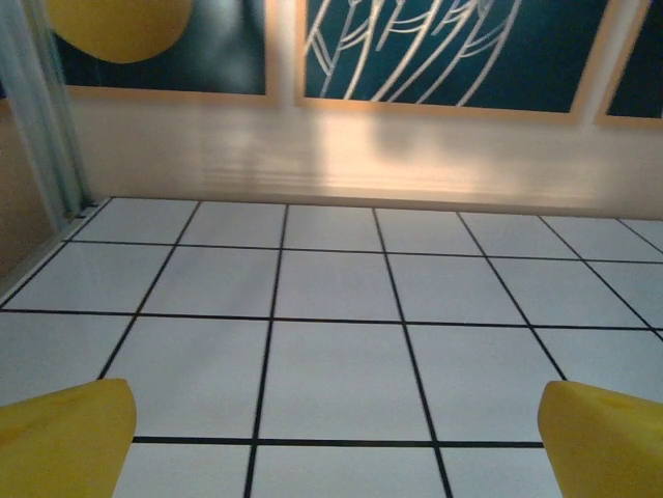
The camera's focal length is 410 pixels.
- how far is the spot at [546, 39] from the spot at [582, 165] in real life
- 0.159 m
- I'm trying to figure out if the spot at [171, 25] or the spot at [342, 170] is closer to the camera. Which?
- The spot at [171, 25]
- Estimate how far the spot at [342, 170] lies from the spot at [149, 391] in the physical scene.
- 0.333 m
- Estimate the camera's range to the spot at [546, 39].
- 0.432 m
- The spot at [397, 481] is how far from the camera?
- 0.208 m
- Next: depth of the spot at [582, 165] minus depth of the spot at [149, 391].
- 0.253 m
